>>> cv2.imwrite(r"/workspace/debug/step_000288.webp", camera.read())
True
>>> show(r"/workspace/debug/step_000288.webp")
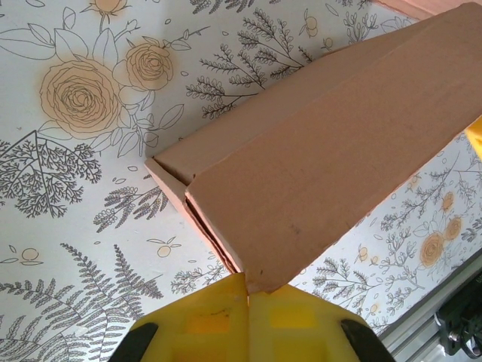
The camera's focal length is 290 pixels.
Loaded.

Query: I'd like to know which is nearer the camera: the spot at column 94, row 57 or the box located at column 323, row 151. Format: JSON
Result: {"result": "box located at column 323, row 151"}
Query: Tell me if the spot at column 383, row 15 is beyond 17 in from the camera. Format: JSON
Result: {"result": false}
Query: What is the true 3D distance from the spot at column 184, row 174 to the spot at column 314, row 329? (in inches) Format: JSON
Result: {"result_in": 2.6}
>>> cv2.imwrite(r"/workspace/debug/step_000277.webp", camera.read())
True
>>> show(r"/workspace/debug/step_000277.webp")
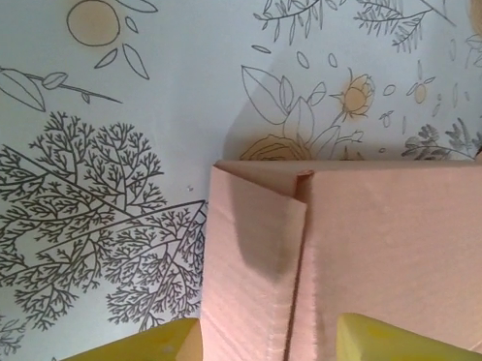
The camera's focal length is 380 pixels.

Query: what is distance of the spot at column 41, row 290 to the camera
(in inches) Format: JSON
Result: {"result_in": 4.1}
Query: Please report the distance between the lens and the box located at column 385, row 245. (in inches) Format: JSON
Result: {"result_in": 4.6}
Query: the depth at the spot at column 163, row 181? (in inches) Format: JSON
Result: {"result_in": 4.6}
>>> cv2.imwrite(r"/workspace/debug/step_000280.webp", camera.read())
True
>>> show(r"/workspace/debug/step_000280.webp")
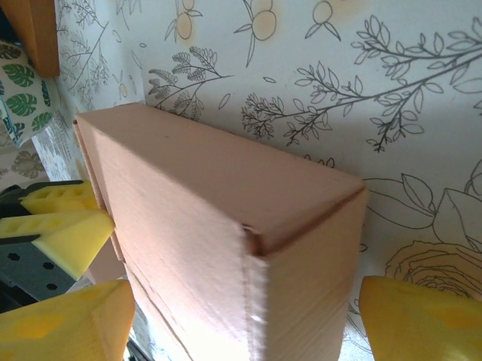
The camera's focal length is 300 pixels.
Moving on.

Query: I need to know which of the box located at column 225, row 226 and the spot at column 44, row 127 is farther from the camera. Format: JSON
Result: {"result": "spot at column 44, row 127"}
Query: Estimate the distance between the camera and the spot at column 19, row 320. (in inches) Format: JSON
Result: {"result_in": 2.6}
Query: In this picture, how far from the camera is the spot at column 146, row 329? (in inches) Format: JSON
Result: {"result_in": 17.1}
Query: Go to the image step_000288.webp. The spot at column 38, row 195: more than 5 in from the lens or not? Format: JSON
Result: {"result": true}
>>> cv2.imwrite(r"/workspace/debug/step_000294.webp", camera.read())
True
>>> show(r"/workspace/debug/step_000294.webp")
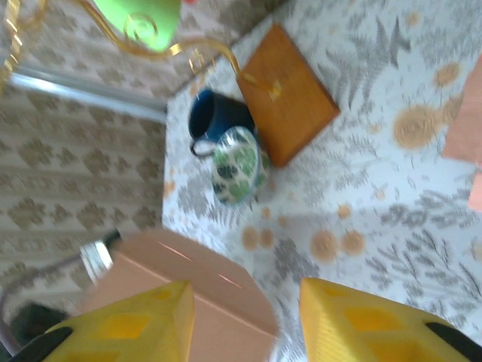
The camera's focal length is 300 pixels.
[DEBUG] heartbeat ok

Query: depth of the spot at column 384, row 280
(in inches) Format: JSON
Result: {"result_in": 12.1}
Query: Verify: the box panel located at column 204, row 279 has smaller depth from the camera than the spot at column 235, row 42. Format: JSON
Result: {"result": true}
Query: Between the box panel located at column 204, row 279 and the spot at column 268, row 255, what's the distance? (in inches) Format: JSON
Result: {"result_in": 11.0}
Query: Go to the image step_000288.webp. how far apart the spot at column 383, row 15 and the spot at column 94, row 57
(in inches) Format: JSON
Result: {"result_in": 8.8}
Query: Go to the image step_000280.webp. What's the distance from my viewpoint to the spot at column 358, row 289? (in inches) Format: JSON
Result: {"result_in": 4.3}
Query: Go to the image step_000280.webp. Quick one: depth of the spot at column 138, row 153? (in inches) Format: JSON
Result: {"result_in": 4.2}
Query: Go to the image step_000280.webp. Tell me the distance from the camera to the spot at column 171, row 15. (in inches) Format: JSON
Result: {"result_in": 5.2}
